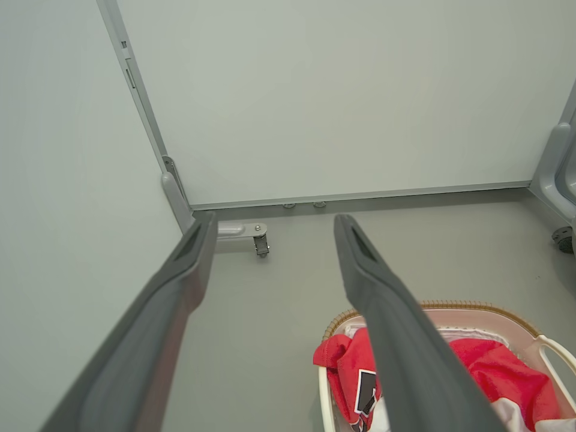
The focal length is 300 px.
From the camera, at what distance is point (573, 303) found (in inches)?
23.31

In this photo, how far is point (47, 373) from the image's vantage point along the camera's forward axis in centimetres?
31.2

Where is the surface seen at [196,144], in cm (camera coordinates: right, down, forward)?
(-22.2, -17.6, 70.0)

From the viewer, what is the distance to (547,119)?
68.7 centimetres

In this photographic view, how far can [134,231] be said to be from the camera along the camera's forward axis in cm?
50.5

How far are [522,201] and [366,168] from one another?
0.47 meters

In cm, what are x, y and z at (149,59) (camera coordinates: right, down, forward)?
(-28.8, -32.7, 57.8)

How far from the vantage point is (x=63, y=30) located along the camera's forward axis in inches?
13.77

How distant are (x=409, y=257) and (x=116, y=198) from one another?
636 mm

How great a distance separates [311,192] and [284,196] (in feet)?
0.24

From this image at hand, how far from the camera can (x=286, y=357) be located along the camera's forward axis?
21.65 inches

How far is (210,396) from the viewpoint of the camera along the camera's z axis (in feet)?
1.65

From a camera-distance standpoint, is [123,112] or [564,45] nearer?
[123,112]

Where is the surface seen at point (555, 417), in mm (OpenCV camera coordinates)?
(296, 223, 330)

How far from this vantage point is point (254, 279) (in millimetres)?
695

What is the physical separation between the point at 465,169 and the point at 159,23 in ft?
2.56

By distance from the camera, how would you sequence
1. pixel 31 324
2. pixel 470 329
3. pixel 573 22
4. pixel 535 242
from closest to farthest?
1. pixel 31 324
2. pixel 470 329
3. pixel 573 22
4. pixel 535 242

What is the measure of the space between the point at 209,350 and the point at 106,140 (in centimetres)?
42.5

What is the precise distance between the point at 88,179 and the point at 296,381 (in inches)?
18.39

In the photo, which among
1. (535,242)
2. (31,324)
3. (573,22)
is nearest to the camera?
(31,324)

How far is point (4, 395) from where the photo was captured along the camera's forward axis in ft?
0.85

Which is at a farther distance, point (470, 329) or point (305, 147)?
point (305, 147)

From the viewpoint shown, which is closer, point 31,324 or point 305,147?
point 31,324
